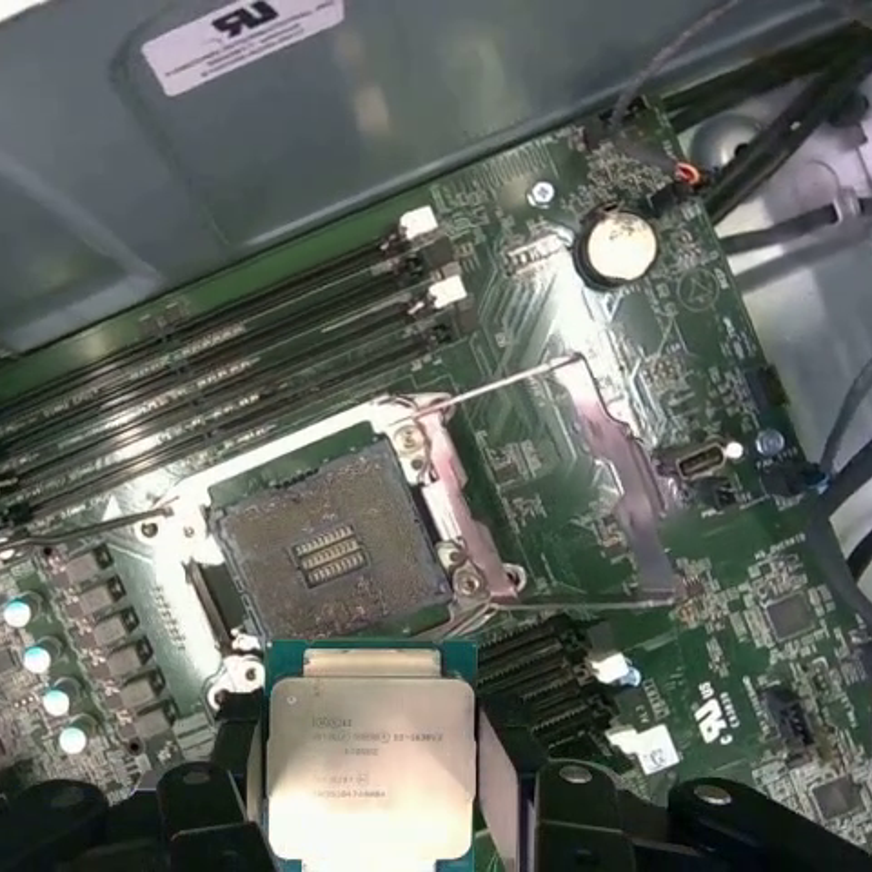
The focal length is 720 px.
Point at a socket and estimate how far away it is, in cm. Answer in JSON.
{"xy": [326, 547], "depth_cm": 21.6}
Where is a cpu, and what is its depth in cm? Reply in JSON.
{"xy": [371, 765], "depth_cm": 14.4}
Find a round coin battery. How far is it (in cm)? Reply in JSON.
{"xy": [616, 242], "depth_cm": 20.9}
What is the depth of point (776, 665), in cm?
21.9
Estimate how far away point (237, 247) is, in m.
0.208
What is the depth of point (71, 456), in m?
0.217
